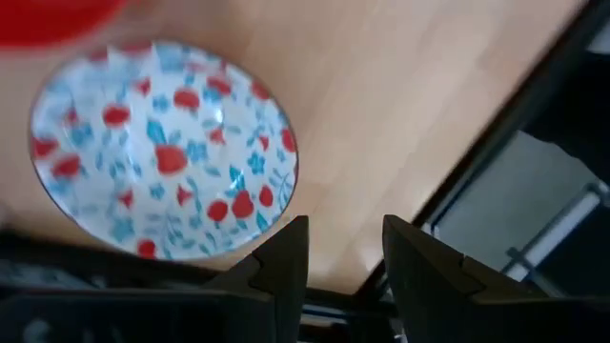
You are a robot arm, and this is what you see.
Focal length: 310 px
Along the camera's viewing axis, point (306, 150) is 0.24 metres out.
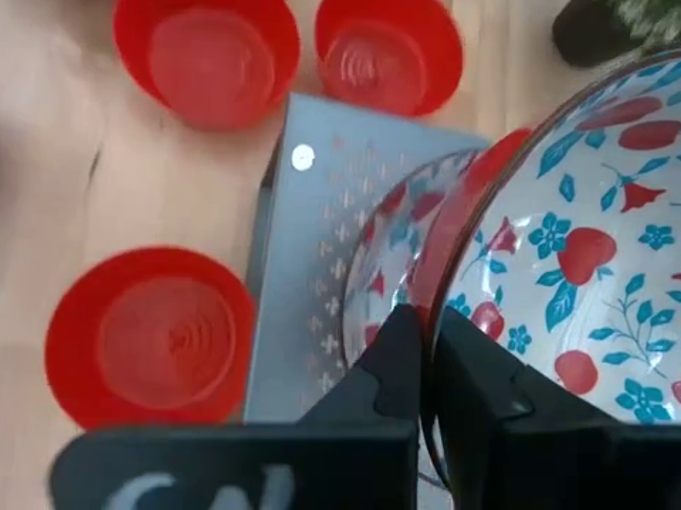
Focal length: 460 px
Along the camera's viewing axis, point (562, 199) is 0.14 metres out.
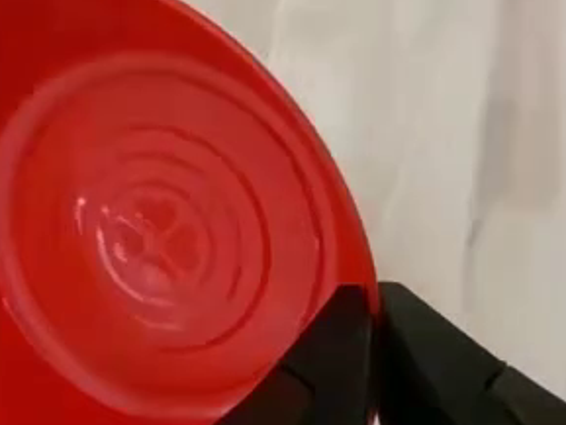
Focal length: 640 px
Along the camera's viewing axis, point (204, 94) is 0.13 metres out.
